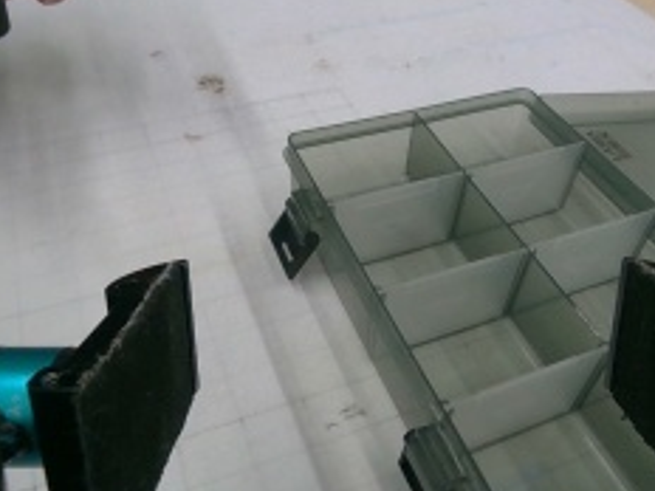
Q1. Can you tell how far pixel 535,481 is from the camera (cm)? Roughly is fine.
A1. Approximately 21cm.

Q2. Say the depth of pixel 173,362. Give it in cm. Roughly is fine.
A2. Depth: 9cm.

Q3. How far into the scene is pixel 9,444, counting from the camera (cm)? Roughly is fine.
A3. Somewhere near 7cm.

Q4. How far does the camera sit from pixel 470,246 (cm)? Roughly is fine.
A4. About 28cm from the camera.

Q5. depth check: pixel 422,334 vs pixel 199,249, which is farther
A5. Pixel 199,249 lies farther out.

Q6. Depth estimate for pixel 628,162, please. Give it in cm. Roughly is fine.
A6. Around 32cm.

Q7. If you measured straight from pixel 9,444 to pixel 199,249 with a ruler, what would you get (cm)? Roughly is fine.
A7. approx 22cm

